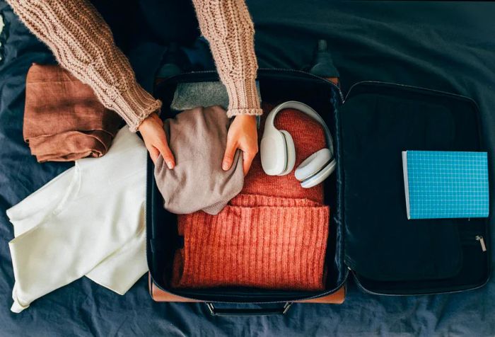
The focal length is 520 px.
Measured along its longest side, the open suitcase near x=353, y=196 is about 30.2 in.
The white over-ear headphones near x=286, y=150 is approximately 6.8 in in width.
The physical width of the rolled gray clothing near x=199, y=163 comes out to 6.9 in.
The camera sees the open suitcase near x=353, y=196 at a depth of 44.2 in.
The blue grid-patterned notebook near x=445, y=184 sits 45.1 in from the camera.
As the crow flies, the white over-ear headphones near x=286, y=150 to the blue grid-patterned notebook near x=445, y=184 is 14.4 in.
